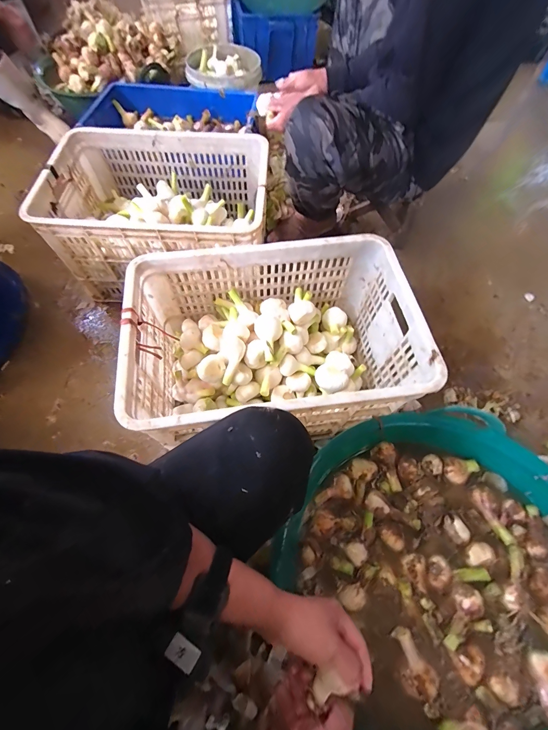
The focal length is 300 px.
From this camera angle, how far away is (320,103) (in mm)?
552

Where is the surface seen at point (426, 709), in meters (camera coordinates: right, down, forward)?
(0.224, 0.509, 0.449)

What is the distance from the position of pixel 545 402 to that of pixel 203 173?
1136mm

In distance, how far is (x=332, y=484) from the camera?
1.953ft

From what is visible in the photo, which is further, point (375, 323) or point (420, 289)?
point (420, 289)

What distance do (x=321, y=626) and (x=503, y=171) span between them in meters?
2.045

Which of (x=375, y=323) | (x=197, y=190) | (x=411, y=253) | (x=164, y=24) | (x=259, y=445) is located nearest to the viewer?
(x=259, y=445)

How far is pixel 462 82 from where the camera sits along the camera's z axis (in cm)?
61.6

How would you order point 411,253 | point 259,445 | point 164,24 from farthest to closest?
point 164,24 > point 411,253 > point 259,445

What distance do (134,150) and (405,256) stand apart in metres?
0.880

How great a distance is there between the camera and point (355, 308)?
81.7 cm

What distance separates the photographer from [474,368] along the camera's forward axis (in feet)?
2.764

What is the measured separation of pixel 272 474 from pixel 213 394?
1.229 feet

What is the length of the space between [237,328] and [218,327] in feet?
0.211

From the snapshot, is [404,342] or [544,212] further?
[544,212]

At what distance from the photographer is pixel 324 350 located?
76.2cm

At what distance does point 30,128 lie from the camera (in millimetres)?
1295

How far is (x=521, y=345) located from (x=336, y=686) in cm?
96.3

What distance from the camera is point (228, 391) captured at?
697 mm

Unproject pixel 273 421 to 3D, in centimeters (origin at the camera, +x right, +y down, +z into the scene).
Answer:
(-0.1, 7.2, 38.6)

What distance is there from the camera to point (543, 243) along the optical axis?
1.141 metres

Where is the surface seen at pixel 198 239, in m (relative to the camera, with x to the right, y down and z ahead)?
(-0.170, -0.281, 0.674)

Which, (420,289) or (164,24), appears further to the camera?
(164,24)
